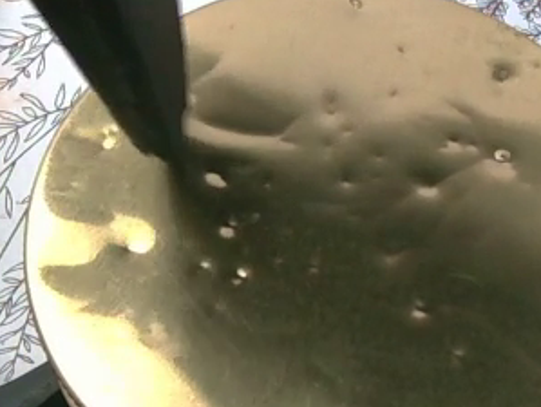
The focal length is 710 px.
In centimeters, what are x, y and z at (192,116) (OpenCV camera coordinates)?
(-1.0, -1.2, 10.1)

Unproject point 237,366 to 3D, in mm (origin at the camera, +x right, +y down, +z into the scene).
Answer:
(-4, 19, 82)

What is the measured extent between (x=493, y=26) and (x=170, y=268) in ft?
0.197

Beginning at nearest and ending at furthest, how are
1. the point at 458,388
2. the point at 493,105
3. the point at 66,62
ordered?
1. the point at 458,388
2. the point at 493,105
3. the point at 66,62

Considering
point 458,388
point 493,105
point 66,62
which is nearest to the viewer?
point 458,388

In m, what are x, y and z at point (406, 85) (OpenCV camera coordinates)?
(0.019, -0.017, 0.101)

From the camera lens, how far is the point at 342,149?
9.6 centimetres

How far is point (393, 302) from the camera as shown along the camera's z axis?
0.276ft

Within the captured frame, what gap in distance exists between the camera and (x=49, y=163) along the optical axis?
98 millimetres

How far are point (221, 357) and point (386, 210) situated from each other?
1.10 inches

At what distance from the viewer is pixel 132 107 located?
0.080 m

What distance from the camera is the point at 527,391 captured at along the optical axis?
0.077 meters

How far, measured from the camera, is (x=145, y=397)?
81 millimetres

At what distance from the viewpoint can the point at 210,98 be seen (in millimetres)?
102

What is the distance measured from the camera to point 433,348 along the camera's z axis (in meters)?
0.081

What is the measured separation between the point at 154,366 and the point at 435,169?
44 millimetres

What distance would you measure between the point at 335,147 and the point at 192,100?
22 millimetres

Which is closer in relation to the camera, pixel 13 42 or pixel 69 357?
pixel 69 357

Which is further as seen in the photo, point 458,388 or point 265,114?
point 265,114

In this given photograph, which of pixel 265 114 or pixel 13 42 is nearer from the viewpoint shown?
pixel 265 114

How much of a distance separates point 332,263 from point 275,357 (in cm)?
1.4

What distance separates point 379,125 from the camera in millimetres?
97
